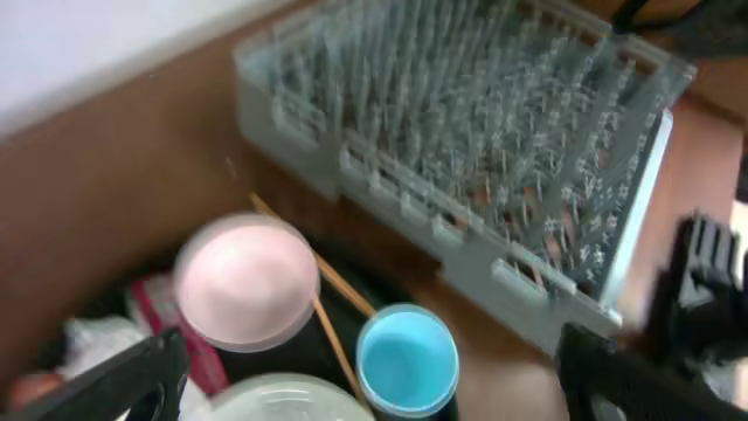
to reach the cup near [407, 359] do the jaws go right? yes
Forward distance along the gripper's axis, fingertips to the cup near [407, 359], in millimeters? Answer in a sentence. Along where the gripper points, the separation between its tips and the cup near [407, 359] is 166 millimeters.
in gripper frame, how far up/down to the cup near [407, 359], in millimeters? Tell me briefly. The gripper should go 186 millimeters down.
